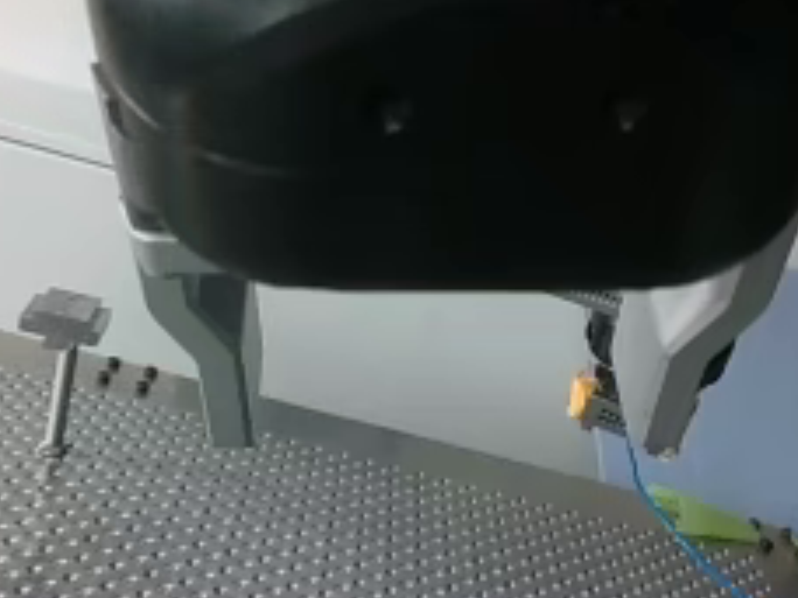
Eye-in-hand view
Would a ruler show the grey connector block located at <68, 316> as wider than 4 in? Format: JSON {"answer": false}
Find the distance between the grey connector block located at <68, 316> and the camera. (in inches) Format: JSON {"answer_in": 24.1}
